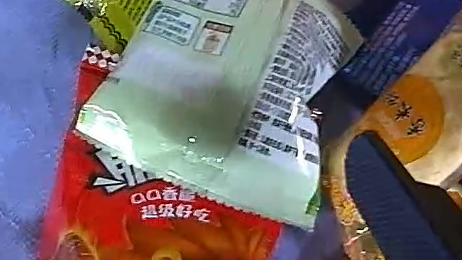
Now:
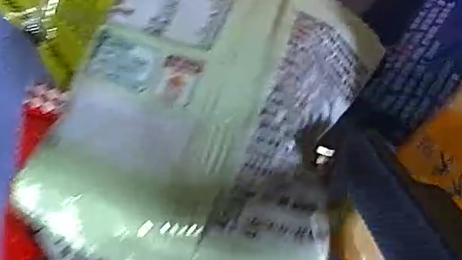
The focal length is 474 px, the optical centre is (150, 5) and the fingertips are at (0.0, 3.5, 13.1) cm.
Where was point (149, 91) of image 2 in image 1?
[192, 45]
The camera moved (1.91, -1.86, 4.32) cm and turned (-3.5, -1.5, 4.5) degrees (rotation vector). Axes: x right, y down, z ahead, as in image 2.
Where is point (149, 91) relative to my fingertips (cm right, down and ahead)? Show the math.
Same point in image 1: (192, 45)
Lens distortion: small
Corrected for the turn = (192, 45) rotated by (3.5, 1.5, -4.5) degrees = (206, 12)
Shift in y = 12 − 91 = -79 px
Pixels from centre = 12 − 5 = 7 px
Depth = (focal length × move down − pixels from centre × move ahead) ÷ shift = (474 × (-1.86) − 7 × 4.32) ÷ (-79) = (-881.64 − 30.24) ÷ (-79) = -911.88 ÷ (-79) = 11.5 cm
Right of the camera = (x − centre x) × depth ÷ focal length = (149 − 150) × 11.5 ÷ 474 = 0.0 cm
Down from the camera = (y − centre y) × depth ÷ focal length = (91 − 5) × 11.5 ÷ 474 = 2.1 cm
From the fingertips = (right, down, depth) − fingertips = (0.0, 2.1, 11.5) − (0.0, 3.5, 13.1) = (0.0, -1.4, -1.6) cm
If I closed now, would that point be between the fingertips? maybe
